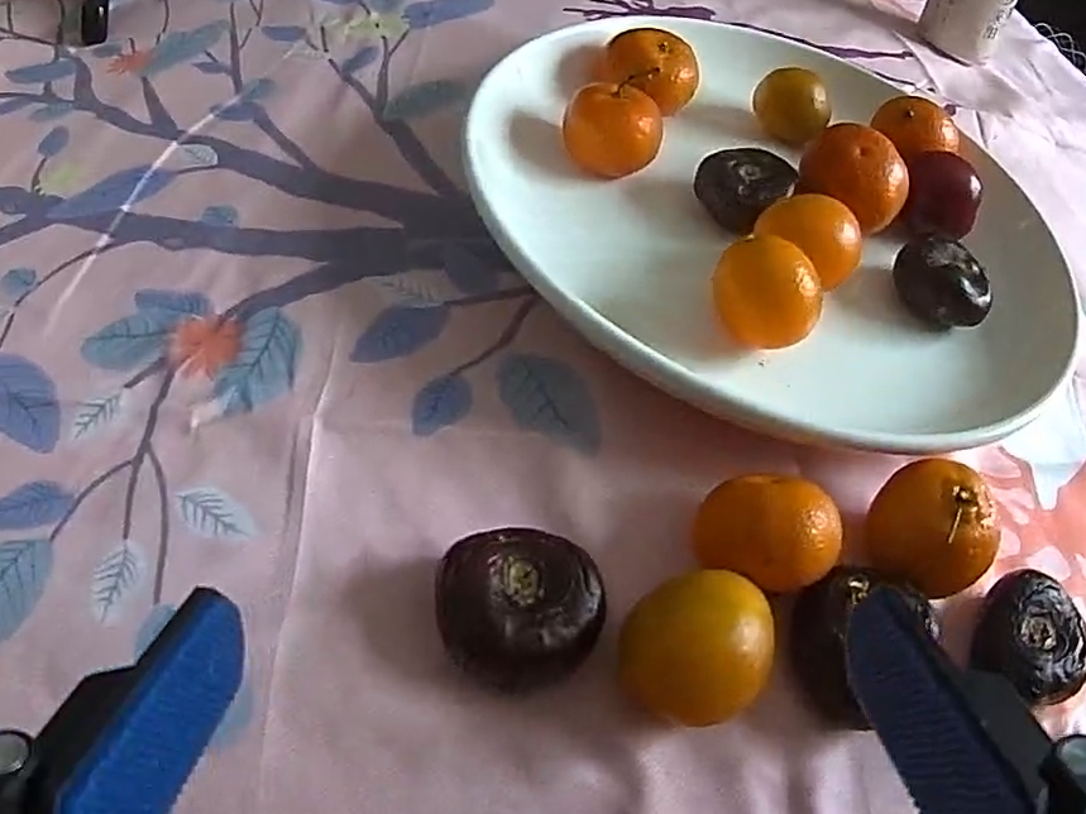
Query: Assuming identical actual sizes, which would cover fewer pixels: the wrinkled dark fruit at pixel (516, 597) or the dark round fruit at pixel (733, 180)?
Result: The dark round fruit.
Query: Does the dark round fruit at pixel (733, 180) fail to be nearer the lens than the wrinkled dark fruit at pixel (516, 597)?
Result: Yes.
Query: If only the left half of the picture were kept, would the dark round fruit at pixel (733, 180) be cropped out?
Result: Yes.
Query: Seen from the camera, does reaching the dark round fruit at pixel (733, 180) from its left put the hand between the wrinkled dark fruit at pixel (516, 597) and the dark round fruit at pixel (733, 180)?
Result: Yes.
